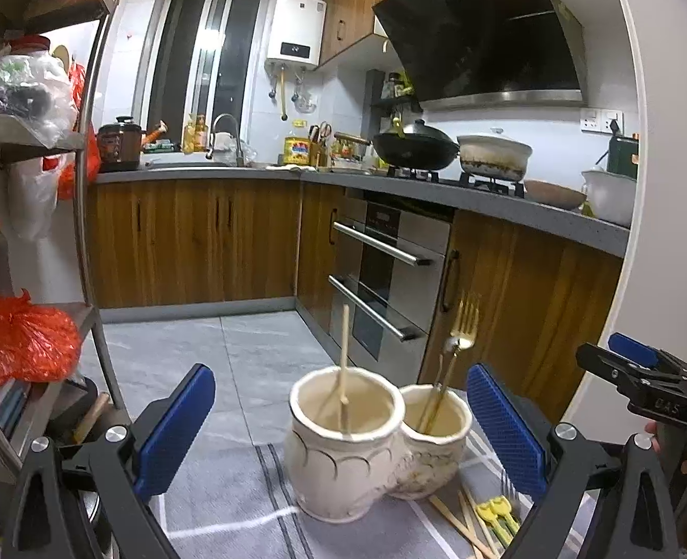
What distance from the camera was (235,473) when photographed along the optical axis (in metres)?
0.259

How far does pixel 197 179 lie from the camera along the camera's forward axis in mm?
1320

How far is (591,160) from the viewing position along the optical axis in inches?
29.21

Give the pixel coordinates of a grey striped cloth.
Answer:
(250, 549)

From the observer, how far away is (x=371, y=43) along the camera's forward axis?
4.206 ft

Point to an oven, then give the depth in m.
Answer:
(388, 277), 0.931 m

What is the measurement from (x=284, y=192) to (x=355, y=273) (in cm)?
68.3

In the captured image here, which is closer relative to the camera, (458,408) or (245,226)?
(458,408)

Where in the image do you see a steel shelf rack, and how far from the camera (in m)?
(80,209), 0.539 m

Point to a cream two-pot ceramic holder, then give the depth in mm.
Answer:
(373, 444), 188 mm

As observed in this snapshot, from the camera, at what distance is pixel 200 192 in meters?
1.348

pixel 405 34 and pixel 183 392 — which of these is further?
pixel 405 34

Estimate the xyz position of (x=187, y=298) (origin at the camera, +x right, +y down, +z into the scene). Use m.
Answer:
(-0.809, 0.100, 1.489)

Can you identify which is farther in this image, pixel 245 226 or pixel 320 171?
pixel 245 226

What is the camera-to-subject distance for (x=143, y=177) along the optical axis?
1188 mm

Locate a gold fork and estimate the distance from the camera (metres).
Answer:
(462,334), 0.303 metres

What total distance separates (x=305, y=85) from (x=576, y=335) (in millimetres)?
2107

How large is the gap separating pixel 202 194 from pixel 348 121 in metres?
1.050

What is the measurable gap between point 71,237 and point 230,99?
4.499 feet

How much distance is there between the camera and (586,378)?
0.310 meters

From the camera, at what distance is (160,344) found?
1.273 meters

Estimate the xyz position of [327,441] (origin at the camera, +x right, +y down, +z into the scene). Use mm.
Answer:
(-10, 104, 184)
